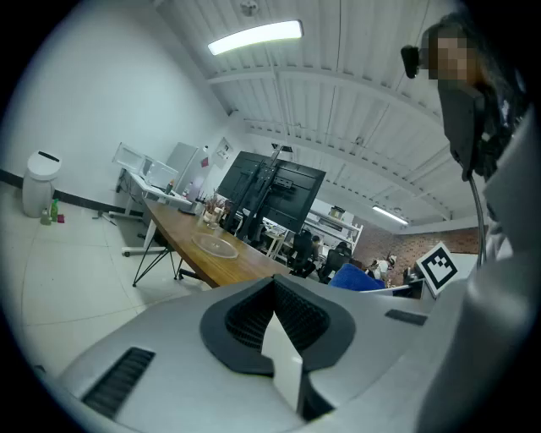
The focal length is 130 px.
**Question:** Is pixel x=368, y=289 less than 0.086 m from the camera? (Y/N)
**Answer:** N.

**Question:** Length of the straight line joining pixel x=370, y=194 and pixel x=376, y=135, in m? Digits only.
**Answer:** 2.13

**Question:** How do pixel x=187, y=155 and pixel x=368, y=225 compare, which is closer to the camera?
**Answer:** pixel x=187, y=155

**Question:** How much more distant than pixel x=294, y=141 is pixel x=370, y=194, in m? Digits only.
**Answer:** 0.56

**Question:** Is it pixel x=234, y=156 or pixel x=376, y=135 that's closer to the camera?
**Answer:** pixel x=376, y=135

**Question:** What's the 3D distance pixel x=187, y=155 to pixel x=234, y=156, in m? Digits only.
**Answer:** 1.49

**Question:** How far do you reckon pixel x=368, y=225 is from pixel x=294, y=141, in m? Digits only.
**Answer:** 3.61

